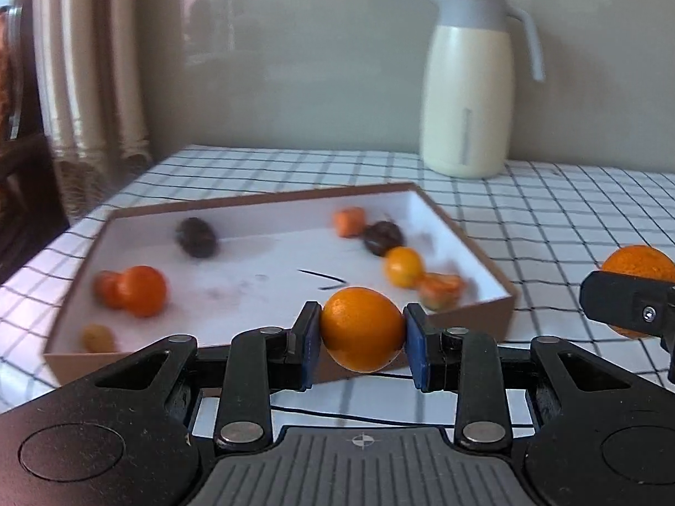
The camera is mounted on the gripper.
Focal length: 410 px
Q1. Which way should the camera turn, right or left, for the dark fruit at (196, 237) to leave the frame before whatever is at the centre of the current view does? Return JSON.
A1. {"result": "right"}

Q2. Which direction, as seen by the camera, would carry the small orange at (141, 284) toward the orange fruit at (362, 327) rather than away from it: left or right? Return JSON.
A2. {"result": "right"}

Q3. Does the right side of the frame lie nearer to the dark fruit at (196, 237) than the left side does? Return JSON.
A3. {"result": "no"}

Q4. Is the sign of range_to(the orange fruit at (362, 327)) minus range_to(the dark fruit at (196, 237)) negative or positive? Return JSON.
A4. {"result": "negative"}

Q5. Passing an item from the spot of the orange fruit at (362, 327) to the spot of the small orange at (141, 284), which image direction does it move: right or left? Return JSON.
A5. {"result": "left"}

